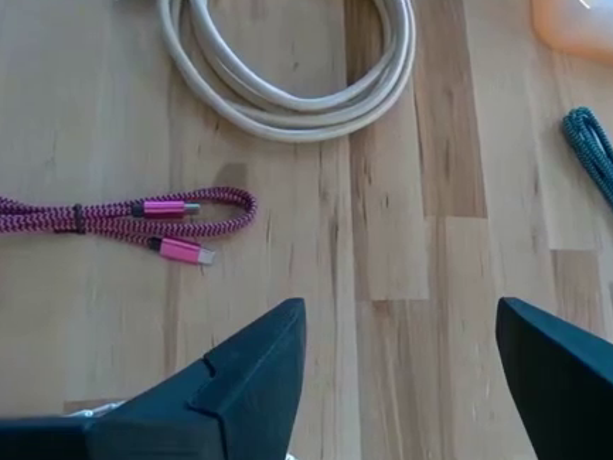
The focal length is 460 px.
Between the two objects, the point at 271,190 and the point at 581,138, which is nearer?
the point at 271,190

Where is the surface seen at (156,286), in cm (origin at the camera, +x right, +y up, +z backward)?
(-7.2, -2.8, -23.3)

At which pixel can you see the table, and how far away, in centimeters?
(398,320), 25.0 centimeters

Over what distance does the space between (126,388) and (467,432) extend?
177 mm

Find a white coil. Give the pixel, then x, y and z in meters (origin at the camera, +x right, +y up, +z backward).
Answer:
(288, 60), at (-0.010, 0.102, -0.279)

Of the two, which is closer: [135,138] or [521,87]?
[135,138]

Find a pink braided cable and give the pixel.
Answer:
(74, 215)

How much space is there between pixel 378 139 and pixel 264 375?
223 mm

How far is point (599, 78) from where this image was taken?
0.327m

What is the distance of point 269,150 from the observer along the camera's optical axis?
0.262 meters

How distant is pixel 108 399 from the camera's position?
21.7cm

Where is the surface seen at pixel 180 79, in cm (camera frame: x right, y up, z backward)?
(-6.8, 8.2, -26.3)

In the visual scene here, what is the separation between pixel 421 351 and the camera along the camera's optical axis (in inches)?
9.78

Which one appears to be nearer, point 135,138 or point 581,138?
point 135,138

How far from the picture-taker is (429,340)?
25.1 cm

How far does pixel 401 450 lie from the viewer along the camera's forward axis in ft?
0.766

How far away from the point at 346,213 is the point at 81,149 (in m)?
0.139

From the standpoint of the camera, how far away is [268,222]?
0.824 feet

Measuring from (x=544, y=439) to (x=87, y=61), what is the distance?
0.882 feet

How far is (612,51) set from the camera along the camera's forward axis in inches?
12.34
